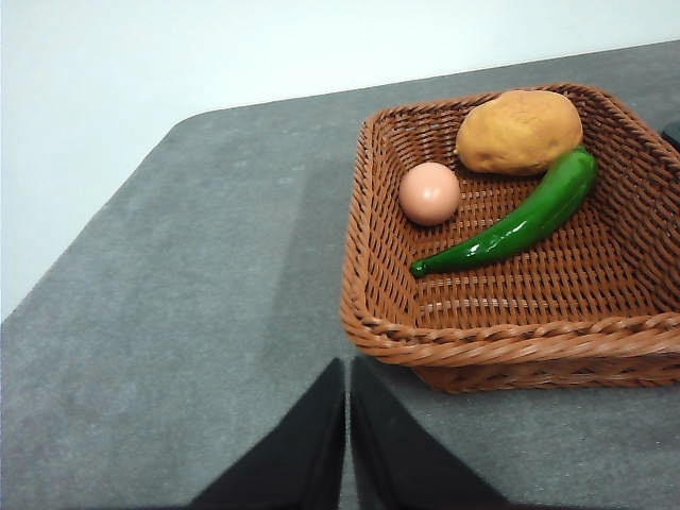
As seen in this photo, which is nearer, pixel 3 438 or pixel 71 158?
pixel 3 438

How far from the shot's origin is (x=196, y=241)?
0.42 m

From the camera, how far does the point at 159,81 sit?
0.70 metres

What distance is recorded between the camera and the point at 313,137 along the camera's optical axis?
22.72 inches

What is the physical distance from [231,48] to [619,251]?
1.918ft

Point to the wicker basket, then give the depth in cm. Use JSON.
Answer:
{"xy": [499, 342], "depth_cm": 19.4}

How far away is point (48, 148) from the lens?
2.366 feet

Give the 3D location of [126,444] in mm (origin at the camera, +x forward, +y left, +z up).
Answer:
(254, 116, -99)

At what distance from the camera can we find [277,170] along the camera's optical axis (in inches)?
20.14

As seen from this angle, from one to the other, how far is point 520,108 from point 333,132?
26.8 cm

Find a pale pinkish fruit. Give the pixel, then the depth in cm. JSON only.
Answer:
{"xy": [430, 193], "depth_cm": 33.0}

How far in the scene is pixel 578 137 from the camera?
0.36 meters

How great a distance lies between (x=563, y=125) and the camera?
35.7 cm

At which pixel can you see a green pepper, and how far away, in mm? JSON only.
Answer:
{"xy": [510, 225], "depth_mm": 302}

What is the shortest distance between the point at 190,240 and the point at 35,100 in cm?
46.1

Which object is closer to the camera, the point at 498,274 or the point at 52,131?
the point at 498,274

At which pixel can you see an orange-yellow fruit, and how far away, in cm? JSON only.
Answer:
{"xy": [520, 130], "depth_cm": 35.3}

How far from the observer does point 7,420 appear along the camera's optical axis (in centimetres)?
28.1

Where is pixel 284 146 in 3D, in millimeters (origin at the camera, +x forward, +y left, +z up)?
(569, 75, 129)

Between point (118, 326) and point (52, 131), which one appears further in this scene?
point (52, 131)

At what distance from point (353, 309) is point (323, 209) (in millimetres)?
219
